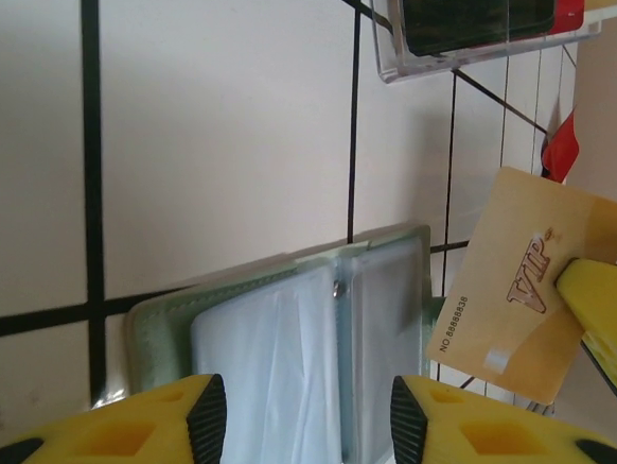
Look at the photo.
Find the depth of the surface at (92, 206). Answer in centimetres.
9.0 cm, roughly.
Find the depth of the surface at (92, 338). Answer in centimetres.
9.2 cm, roughly.
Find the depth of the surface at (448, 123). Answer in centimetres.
23.6 cm, roughly.
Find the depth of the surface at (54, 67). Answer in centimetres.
8.3 cm, roughly.
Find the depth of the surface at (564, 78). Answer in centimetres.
48.3 cm, roughly.
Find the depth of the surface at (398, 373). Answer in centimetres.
20.6 cm, roughly.
